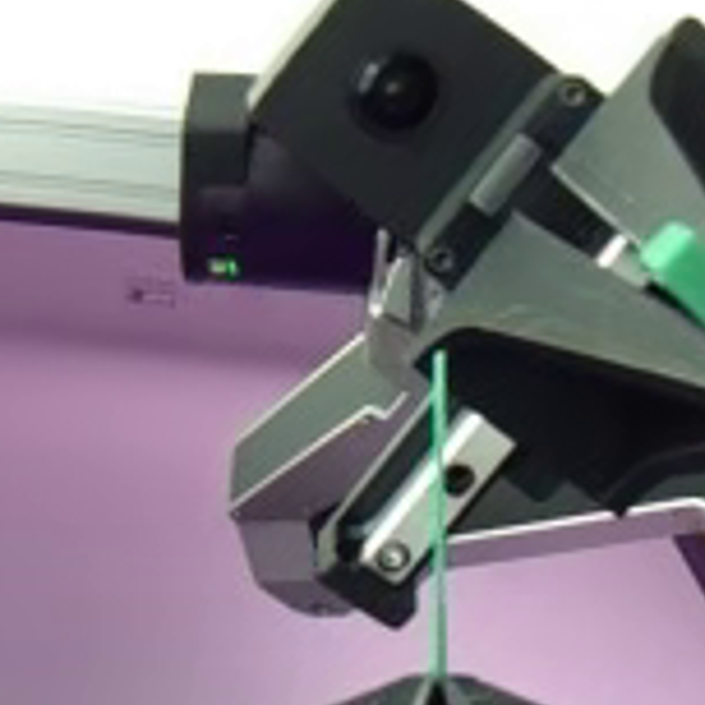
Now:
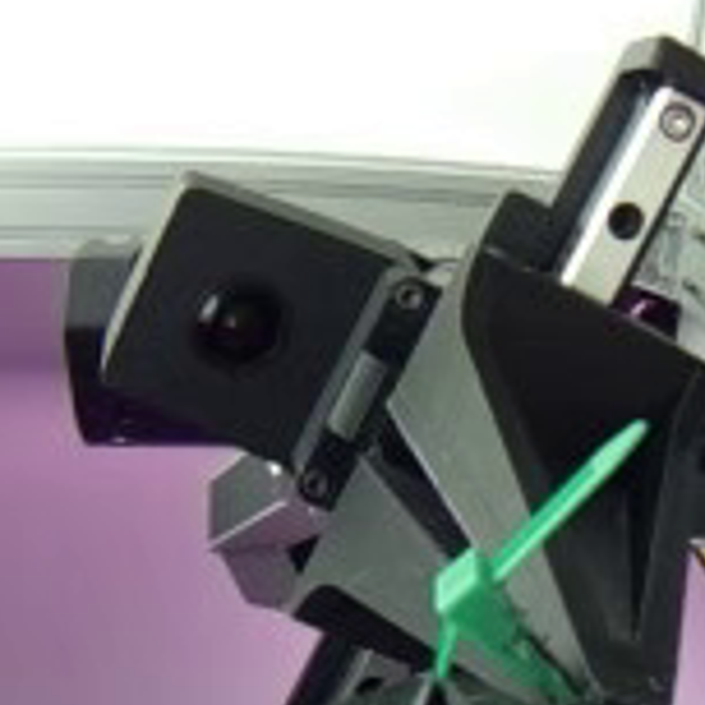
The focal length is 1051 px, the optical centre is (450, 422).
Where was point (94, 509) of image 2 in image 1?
[102, 481]
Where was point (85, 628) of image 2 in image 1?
[85, 598]
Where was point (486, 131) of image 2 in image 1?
hidden
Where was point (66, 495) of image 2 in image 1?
[76, 465]
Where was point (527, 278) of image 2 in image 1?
moved
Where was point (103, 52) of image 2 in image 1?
[172, 14]
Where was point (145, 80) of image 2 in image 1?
[211, 45]
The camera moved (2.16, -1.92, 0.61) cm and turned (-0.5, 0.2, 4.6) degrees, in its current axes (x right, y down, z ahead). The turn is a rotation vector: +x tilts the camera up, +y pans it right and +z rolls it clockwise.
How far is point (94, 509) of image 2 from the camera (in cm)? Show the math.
Same point in image 1: (102, 481)
Lens distortion: too large to triangulate
Depth ≈ 211.9 cm
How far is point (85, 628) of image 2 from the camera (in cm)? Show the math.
Same point in image 1: (85, 598)
Lens distortion: too large to triangulate
Depth ≈ 177.6 cm
